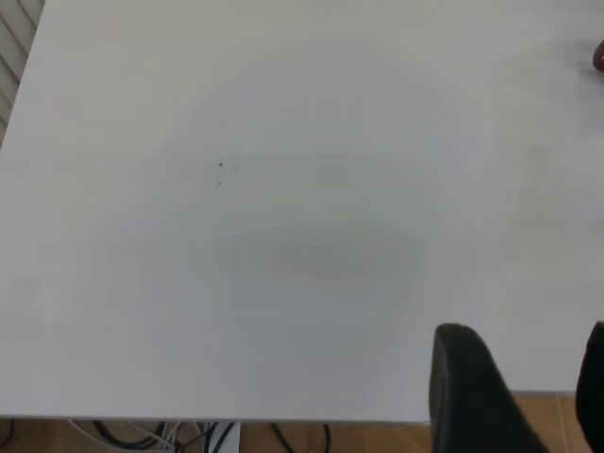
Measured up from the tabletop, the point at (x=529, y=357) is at zero centimetres.
